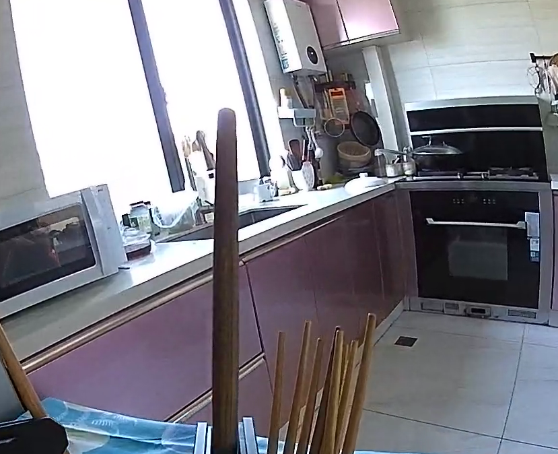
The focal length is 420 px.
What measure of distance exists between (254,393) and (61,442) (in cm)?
118.3

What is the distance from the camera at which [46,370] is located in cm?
70.2

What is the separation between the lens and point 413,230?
233.5cm

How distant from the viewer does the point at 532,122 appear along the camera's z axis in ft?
7.023

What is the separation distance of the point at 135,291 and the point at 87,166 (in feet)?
2.878

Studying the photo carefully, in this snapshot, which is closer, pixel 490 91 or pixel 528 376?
pixel 528 376

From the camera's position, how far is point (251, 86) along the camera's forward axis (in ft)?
8.079

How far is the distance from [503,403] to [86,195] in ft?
5.501

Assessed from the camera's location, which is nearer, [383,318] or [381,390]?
[381,390]

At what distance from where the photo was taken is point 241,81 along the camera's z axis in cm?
244.7

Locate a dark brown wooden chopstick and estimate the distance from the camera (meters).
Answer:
(225,306), 0.090 meters

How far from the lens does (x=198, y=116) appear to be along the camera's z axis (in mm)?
2139

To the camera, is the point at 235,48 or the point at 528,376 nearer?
the point at 528,376

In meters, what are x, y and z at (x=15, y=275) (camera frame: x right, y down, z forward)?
(-0.630, 0.086, 0.849)

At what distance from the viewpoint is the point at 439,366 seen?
178.4 cm

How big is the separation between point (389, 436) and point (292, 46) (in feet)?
7.240

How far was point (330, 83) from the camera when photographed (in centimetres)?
277.7

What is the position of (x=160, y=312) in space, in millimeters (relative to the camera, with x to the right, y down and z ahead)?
(-289, 204, 966)
